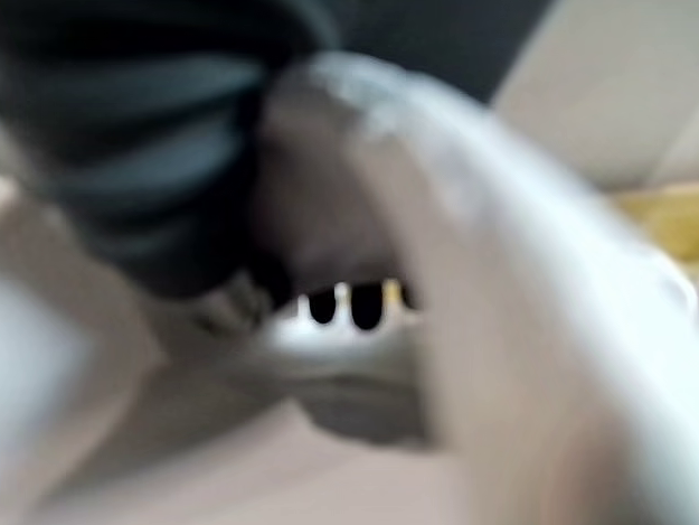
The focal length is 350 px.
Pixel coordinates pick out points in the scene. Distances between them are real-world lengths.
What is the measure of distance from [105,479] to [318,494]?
91 millimetres

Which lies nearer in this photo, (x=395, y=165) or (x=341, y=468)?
(x=395, y=165)

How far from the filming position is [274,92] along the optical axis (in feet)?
0.22

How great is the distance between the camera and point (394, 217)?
0.220 ft

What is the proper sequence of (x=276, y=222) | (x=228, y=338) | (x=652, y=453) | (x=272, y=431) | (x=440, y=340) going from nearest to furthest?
(x=652, y=453) < (x=440, y=340) < (x=276, y=222) < (x=272, y=431) < (x=228, y=338)

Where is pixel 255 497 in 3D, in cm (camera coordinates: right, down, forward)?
(-2.9, 7.2, 10.4)

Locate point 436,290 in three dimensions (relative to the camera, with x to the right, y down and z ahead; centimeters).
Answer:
(1.5, 0.5, 6.2)

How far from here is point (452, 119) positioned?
0.06 m

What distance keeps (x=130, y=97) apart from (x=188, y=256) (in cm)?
3.9

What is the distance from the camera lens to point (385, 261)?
0.09 metres

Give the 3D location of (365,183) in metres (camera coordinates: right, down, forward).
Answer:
(0.003, -0.015, 0.070)

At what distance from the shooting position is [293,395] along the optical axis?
126 millimetres

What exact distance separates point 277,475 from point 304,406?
23 mm

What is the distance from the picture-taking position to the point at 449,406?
6.5 centimetres

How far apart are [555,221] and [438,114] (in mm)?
26

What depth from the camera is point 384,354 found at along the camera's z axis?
13.2cm

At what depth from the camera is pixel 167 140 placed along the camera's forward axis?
6.2 cm

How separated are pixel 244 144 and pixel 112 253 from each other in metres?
0.04

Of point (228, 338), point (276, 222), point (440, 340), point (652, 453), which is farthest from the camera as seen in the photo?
point (228, 338)

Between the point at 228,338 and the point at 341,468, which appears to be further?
the point at 228,338

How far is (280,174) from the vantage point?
0.08 metres

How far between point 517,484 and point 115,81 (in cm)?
8.6

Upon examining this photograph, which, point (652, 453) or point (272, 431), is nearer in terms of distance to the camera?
point (652, 453)
